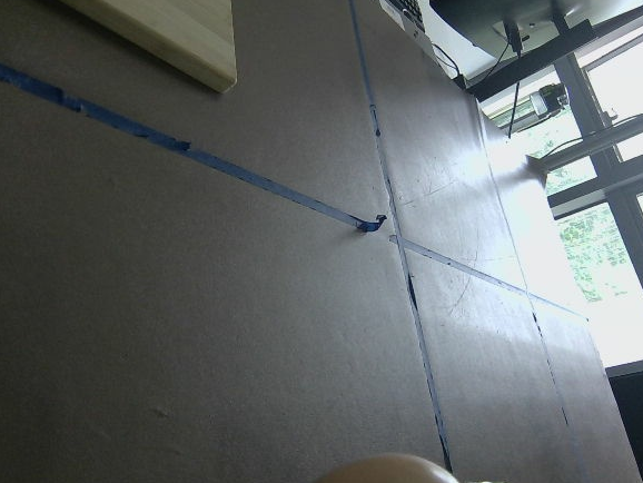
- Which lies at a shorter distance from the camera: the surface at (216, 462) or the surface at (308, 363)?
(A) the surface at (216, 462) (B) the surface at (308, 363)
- A
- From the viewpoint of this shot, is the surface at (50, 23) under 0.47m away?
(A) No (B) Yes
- B
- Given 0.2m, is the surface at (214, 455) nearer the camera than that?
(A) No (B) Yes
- A
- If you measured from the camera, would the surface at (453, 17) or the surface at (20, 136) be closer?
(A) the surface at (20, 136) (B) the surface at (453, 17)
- A
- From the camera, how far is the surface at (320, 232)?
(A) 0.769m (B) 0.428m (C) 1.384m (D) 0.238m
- B
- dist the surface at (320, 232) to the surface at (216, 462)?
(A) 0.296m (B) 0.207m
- B
